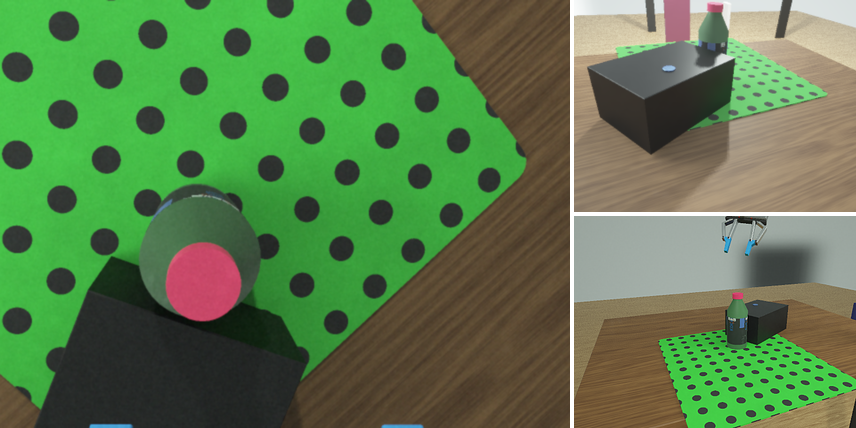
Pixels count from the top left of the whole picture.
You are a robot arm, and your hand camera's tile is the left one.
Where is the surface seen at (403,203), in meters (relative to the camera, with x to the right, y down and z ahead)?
(0.087, -0.008, 0.394)

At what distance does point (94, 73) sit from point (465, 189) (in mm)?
275

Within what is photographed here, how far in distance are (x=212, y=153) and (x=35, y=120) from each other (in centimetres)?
11.5

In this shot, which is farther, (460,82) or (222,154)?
(460,82)

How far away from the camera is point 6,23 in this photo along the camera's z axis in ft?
1.088

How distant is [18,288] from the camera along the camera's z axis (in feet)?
1.158

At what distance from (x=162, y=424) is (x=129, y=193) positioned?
150 mm

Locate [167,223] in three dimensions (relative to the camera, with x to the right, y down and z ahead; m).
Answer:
(-0.054, 0.004, 0.247)

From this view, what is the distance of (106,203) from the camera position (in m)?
0.356

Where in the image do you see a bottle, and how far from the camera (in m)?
(203, 262), 0.213 m

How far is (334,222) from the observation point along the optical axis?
0.386m

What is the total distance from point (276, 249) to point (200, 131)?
99mm

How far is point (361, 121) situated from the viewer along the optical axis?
0.380m

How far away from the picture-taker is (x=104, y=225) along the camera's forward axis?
35.8cm

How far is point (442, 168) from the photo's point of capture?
39.6 cm

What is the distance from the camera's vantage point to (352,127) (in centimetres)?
38.0
